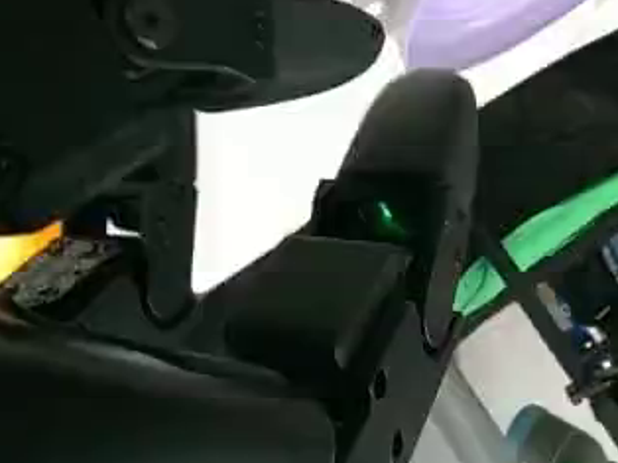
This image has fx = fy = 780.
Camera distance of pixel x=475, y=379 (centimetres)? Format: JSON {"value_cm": 200.8}
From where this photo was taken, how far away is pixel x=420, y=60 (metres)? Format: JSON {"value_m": 0.360}
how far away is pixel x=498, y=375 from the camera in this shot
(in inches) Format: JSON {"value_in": 79.1}
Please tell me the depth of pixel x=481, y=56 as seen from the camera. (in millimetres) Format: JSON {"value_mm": 397}
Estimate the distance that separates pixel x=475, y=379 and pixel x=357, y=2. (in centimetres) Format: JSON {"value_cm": 180.8}
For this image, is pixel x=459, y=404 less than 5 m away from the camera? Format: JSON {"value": true}
